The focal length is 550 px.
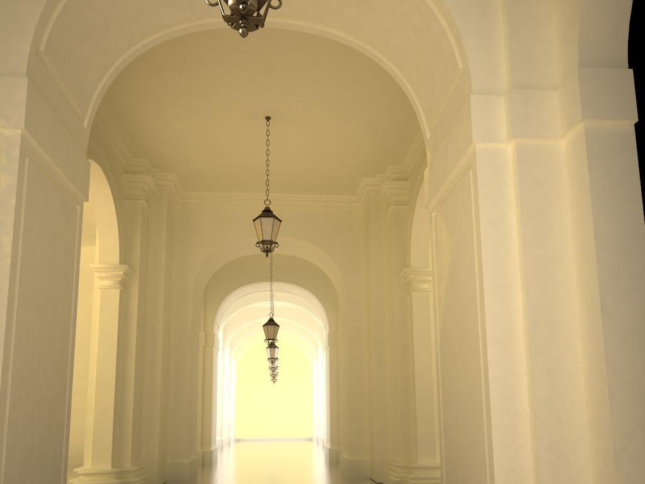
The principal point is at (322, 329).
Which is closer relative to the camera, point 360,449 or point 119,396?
point 119,396

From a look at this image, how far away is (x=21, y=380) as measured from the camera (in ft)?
14.0

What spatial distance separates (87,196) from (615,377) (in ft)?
16.7

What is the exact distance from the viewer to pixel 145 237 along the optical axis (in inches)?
450

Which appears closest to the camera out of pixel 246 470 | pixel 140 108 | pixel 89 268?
pixel 140 108

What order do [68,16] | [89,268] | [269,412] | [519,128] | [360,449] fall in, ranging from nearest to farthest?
1. [519,128]
2. [68,16]
3. [360,449]
4. [89,268]
5. [269,412]

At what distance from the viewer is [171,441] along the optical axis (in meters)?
12.2

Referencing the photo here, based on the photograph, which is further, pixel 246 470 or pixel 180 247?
pixel 246 470

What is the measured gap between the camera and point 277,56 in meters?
8.09

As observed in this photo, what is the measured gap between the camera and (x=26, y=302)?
14.3ft

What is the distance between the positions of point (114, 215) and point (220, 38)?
4052 mm

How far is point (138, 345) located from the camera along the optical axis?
10.9 metres

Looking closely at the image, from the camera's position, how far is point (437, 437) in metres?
10.9

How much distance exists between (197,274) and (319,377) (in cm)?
1784

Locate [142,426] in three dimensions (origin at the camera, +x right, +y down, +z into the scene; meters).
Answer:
(-3.62, 1.94, 11.07)

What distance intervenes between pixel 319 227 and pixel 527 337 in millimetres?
9448

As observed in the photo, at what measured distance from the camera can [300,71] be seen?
8449 mm

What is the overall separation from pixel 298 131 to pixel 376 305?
3954 millimetres

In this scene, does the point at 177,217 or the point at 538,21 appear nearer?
the point at 538,21

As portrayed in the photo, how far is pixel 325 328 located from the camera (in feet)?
61.5

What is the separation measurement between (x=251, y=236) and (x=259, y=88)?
4.55 m

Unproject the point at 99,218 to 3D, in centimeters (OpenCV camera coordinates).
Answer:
(-417, -208, 1029)

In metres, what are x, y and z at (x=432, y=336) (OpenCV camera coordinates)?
(2.23, 0.13, 11.21)
